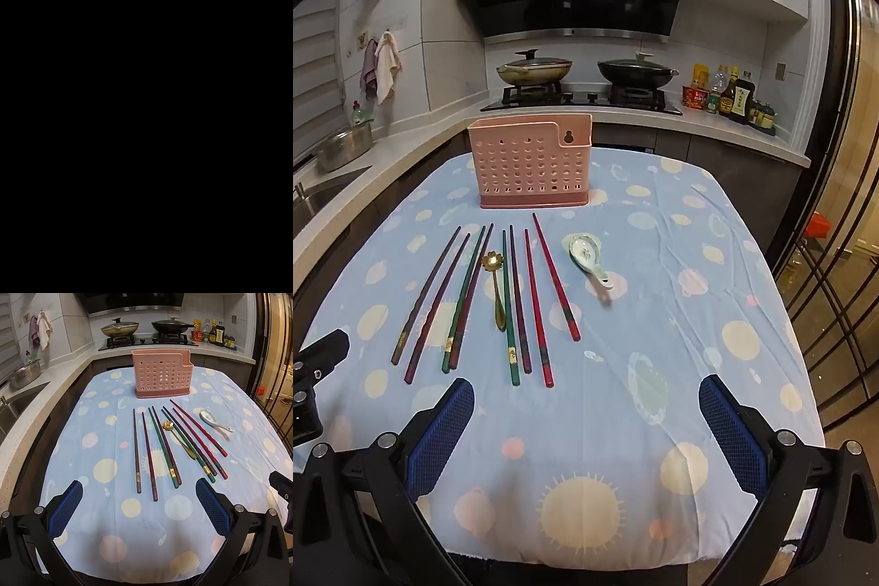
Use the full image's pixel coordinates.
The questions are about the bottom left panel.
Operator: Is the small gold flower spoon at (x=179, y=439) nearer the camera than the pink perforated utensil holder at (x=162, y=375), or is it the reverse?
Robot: small gold flower spoon
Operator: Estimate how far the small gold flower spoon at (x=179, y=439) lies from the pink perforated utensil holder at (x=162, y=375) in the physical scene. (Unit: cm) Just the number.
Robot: 20.2
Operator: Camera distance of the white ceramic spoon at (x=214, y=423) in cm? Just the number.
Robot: 33.5
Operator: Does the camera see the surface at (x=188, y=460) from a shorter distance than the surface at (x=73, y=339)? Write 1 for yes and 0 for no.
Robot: 1
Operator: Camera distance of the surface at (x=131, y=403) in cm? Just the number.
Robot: 40.9
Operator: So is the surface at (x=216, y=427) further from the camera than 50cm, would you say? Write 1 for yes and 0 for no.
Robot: 0
